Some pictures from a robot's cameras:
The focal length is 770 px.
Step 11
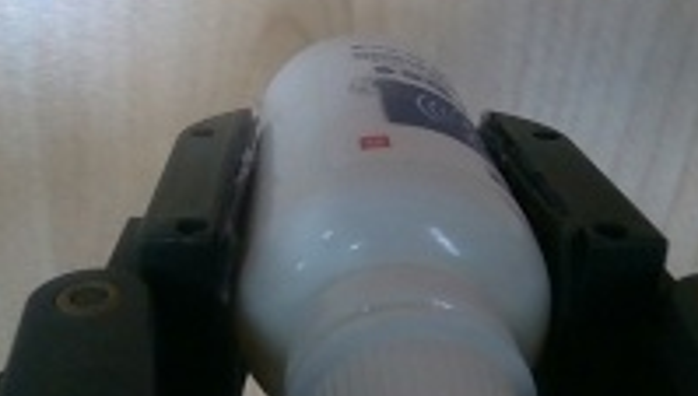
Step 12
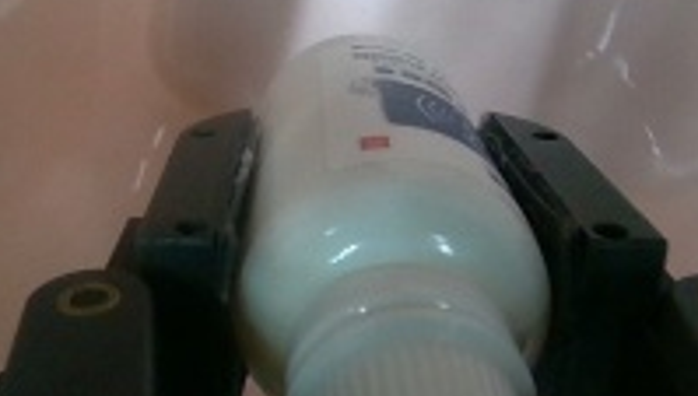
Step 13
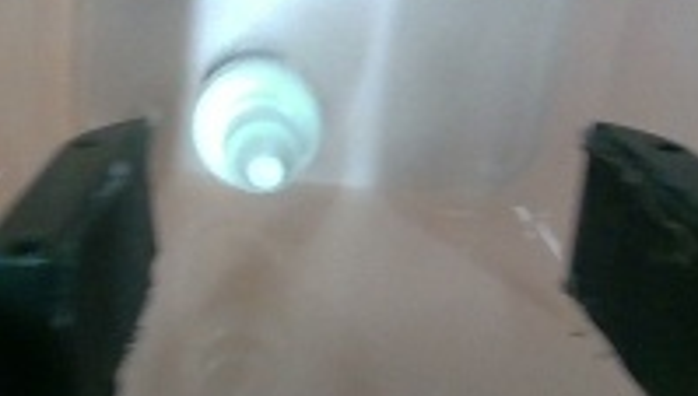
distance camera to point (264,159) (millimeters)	217
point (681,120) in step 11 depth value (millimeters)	155
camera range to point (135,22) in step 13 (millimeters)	212
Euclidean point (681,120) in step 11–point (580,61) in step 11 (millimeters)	26
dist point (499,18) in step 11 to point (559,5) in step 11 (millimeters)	11
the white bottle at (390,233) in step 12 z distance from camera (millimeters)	73
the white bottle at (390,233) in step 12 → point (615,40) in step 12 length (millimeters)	125
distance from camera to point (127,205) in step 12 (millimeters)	201
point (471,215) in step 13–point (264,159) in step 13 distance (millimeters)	71
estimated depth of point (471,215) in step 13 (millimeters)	246
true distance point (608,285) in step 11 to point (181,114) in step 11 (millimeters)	90
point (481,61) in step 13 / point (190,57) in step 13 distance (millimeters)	86
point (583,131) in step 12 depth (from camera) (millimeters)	190
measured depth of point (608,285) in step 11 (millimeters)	78
